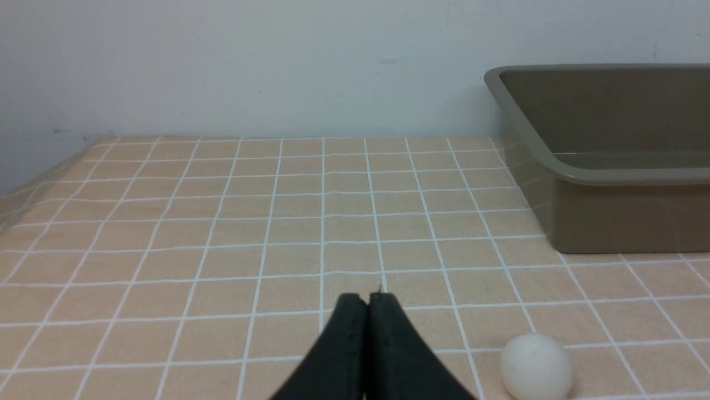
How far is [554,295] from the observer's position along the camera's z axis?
365 millimetres

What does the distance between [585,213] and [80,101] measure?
1.759 ft

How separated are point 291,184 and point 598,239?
0.278 meters

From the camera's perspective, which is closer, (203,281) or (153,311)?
(153,311)

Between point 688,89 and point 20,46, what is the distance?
0.699 m

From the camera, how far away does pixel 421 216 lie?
1.481 feet

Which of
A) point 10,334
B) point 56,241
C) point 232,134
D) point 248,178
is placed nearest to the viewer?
point 10,334

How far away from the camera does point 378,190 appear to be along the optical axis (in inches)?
19.23

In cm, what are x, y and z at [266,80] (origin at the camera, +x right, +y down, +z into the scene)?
(-10.1, -14.0, 55.8)

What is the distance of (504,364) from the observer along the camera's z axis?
0.950 ft

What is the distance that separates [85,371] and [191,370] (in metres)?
0.065

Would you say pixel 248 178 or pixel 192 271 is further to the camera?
pixel 248 178

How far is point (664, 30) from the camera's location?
0.526 metres

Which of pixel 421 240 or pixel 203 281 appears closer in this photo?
pixel 203 281

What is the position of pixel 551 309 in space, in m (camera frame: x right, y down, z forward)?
(0.136, 0.072, 0.353)

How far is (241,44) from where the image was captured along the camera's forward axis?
53.5cm

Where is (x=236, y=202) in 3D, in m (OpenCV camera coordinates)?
(-0.114, -0.004, 0.472)

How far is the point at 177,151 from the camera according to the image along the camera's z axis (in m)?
0.560

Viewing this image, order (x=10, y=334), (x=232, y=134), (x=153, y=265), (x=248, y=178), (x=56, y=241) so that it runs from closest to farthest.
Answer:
(x=10, y=334) < (x=153, y=265) < (x=56, y=241) < (x=248, y=178) < (x=232, y=134)

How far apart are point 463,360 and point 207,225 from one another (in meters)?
0.248

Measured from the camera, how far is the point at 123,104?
57.3 cm

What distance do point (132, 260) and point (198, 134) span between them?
0.763 ft

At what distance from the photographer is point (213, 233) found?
430 mm
